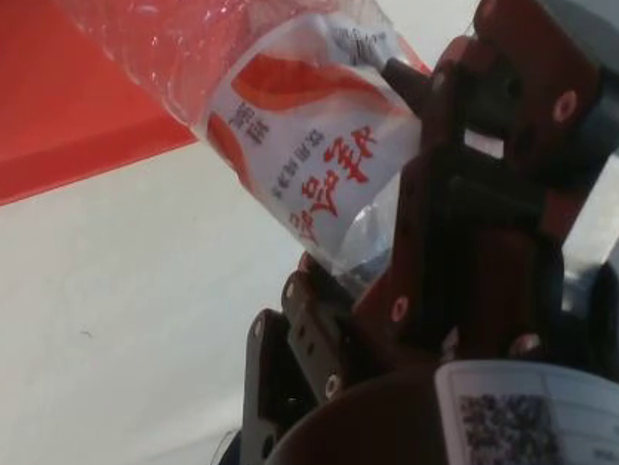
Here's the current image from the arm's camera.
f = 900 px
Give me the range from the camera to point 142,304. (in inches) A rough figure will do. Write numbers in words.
Twenty-one inches.
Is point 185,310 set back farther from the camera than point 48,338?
Yes.
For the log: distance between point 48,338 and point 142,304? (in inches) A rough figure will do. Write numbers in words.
Three inches.
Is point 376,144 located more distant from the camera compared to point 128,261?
No.
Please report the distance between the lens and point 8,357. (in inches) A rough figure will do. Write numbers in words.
Eighteen inches.
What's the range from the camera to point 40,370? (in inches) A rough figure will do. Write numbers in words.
Twenty inches.
